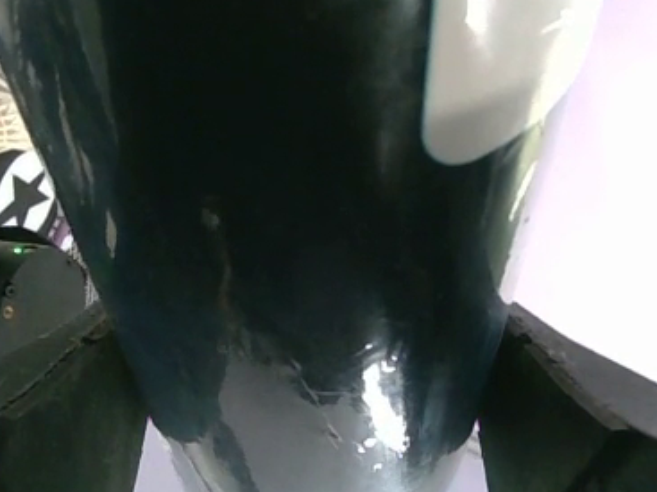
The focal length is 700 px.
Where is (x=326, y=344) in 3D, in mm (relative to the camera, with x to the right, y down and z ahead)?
(0, 12, 88)

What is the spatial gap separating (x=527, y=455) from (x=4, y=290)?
201 millimetres

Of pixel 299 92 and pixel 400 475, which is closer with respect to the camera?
pixel 299 92

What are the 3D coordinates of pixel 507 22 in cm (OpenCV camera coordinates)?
(1.7, -2.1, 6.5)

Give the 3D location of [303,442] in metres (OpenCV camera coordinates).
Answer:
(-0.004, 0.029, 0.103)

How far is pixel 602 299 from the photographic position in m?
0.803

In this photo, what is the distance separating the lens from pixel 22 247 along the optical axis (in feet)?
0.852

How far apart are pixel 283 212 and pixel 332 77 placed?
0.65 inches

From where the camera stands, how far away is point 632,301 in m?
0.783

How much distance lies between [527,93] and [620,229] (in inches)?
28.42

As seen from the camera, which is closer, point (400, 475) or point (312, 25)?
point (312, 25)

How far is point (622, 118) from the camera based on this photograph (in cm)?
66.1

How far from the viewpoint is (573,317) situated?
84.1cm

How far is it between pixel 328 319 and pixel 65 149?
0.036 m

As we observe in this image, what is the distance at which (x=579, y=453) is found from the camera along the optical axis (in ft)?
0.277

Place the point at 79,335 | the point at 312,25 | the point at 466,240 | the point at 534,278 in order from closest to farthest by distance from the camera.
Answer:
1. the point at 312,25
2. the point at 466,240
3. the point at 79,335
4. the point at 534,278

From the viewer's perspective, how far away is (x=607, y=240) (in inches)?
29.57

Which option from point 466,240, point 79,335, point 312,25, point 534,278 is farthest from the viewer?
point 534,278

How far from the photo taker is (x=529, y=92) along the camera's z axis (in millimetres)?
73

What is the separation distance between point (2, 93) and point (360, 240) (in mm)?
516

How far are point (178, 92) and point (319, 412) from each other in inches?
2.04

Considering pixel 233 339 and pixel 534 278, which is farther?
pixel 534 278

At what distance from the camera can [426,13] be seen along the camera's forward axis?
0.061 meters
